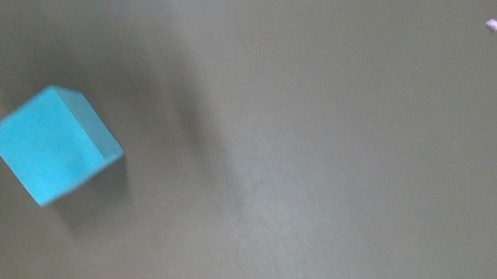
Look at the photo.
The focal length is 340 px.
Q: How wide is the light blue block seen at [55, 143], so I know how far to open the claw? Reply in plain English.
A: To fit around the light blue block seen at [55, 143], the fingers should spread 76 mm.
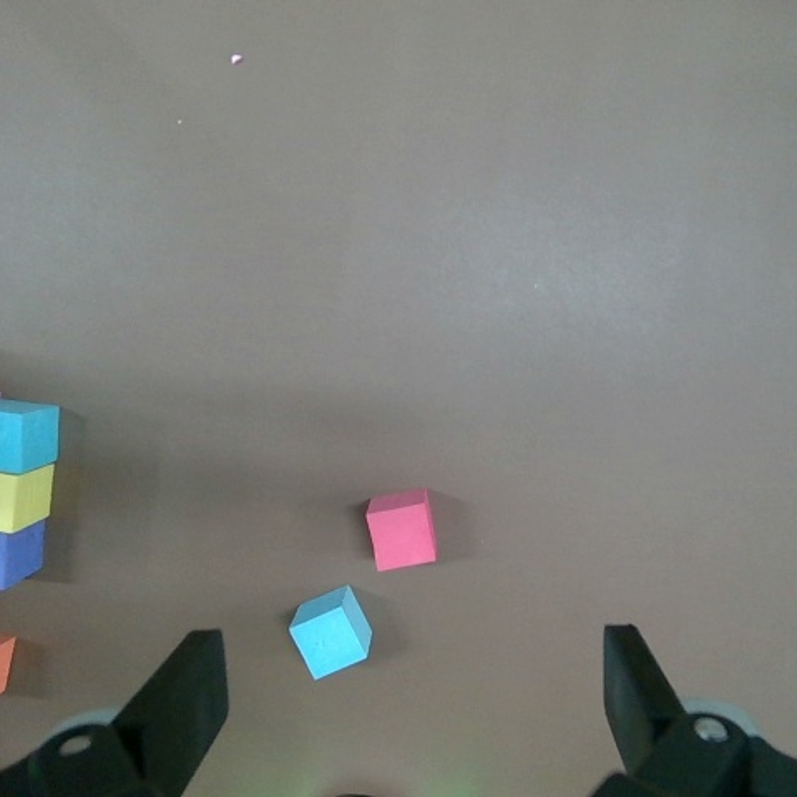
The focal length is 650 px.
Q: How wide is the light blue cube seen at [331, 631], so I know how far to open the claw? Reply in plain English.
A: To fit around the light blue cube seen at [331, 631], the fingers should spread 70 mm.
